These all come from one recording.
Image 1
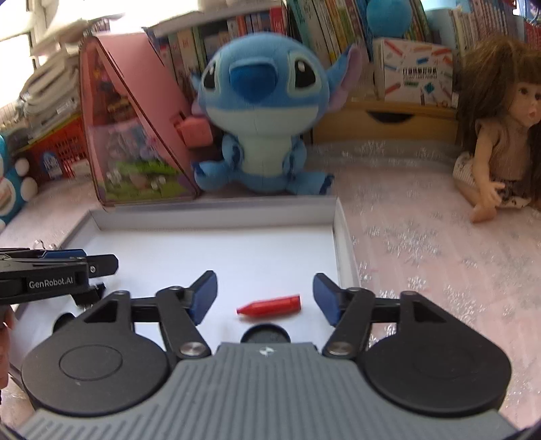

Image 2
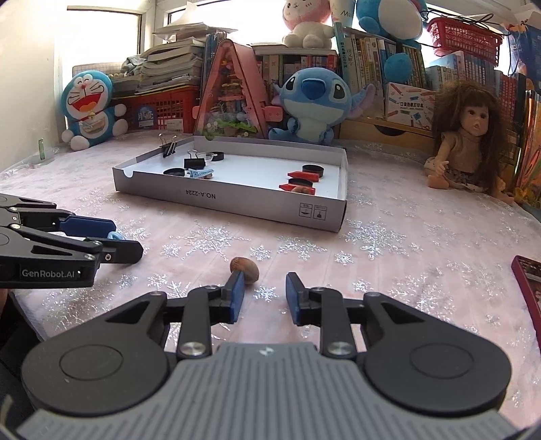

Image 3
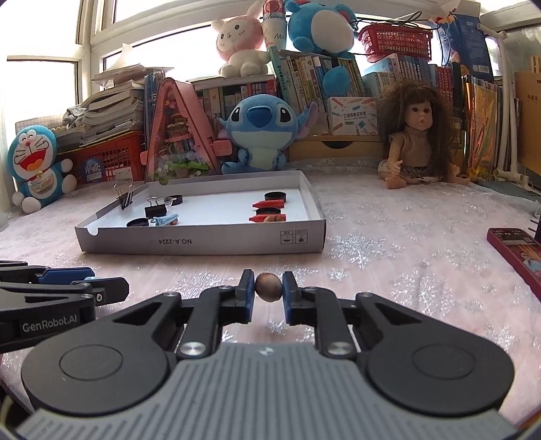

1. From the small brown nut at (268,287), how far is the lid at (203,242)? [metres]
approx 0.135 metres
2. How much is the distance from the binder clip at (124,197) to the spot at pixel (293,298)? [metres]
Estimated: 0.379 metres.
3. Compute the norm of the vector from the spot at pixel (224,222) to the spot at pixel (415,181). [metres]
About 0.395 metres, straight-line.
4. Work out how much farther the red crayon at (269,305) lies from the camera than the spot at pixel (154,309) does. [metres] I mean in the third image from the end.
Just about 0.090 metres.
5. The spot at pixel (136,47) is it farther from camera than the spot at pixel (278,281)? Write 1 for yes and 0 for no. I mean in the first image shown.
1
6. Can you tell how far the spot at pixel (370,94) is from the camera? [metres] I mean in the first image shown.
Approximately 0.314 metres.
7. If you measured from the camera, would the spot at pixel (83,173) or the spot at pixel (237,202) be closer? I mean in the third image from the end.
The spot at pixel (237,202).
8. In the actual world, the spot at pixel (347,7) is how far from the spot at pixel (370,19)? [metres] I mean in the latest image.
~0.091 metres
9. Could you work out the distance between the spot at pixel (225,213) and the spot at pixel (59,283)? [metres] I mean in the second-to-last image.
0.189 metres or so.
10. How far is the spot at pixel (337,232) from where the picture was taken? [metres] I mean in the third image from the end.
I'd estimate 0.216 metres.
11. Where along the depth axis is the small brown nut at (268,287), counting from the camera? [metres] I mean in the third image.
Close to 0.131 metres.
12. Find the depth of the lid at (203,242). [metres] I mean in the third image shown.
Around 0.249 metres.
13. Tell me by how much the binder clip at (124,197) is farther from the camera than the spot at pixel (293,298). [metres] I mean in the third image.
About 0.279 metres further away.
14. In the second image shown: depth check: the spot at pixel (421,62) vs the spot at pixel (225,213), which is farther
The spot at pixel (421,62), I'd say.
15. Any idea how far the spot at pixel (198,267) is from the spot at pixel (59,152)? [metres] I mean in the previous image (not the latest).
Roughly 0.710 metres.
